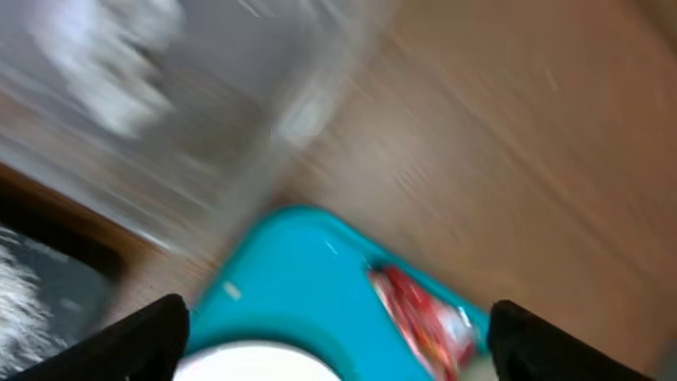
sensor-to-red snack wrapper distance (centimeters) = 32.2
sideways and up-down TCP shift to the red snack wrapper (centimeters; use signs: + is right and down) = 9.2, 18.5
